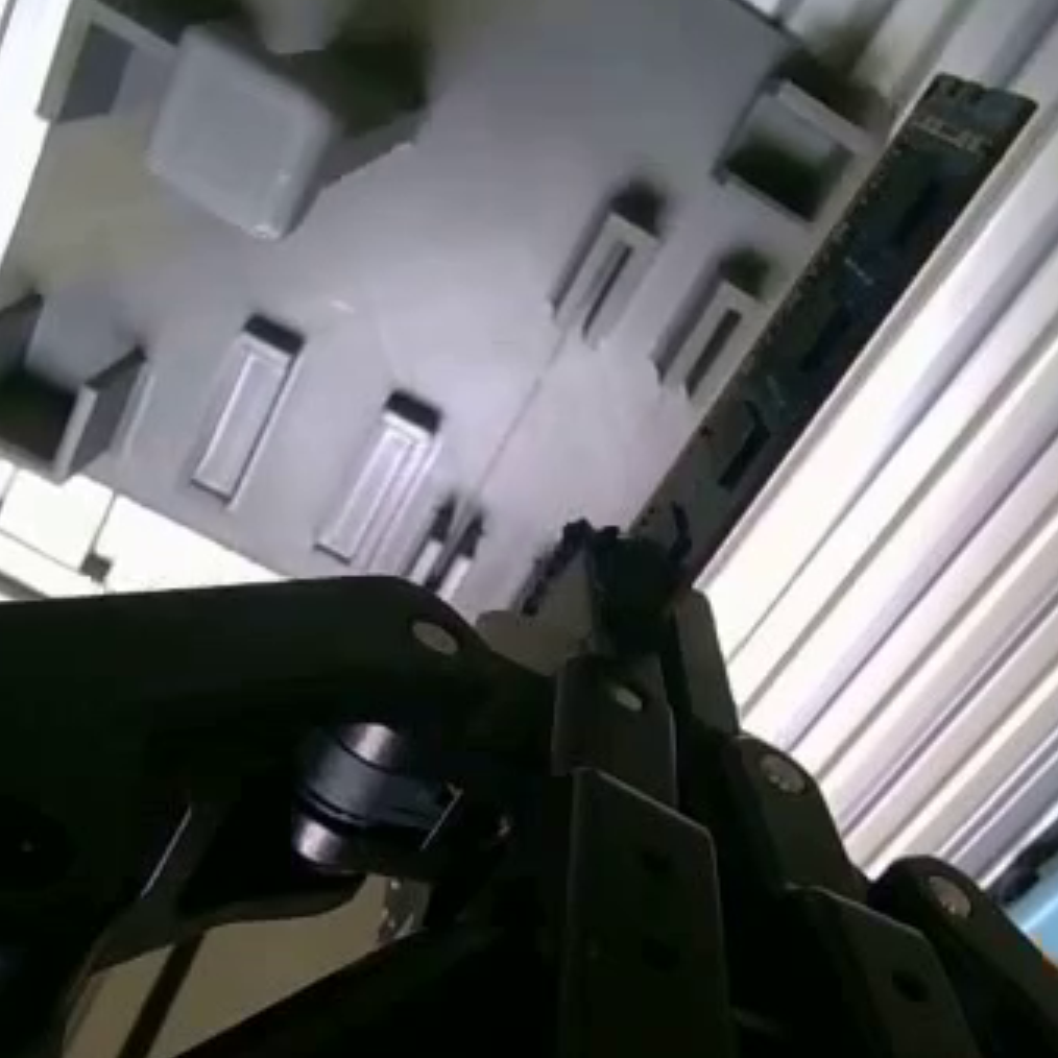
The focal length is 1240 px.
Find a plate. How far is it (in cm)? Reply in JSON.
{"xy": [433, 208], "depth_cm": 35.4}
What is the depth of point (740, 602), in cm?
41.9
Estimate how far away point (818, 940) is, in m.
0.09
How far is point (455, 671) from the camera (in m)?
0.11
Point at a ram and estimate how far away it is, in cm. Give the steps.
Location: (852, 261)
Endpoints: (676, 533), (989, 87)
Size in pixels = √((989 − 676)² + (533 − 87)²) = 545 px
True size ≈ 6.1 cm
Depth = focal length × true size / size in pixels = 1240 × 6.1 / 545 = 13.9 cm
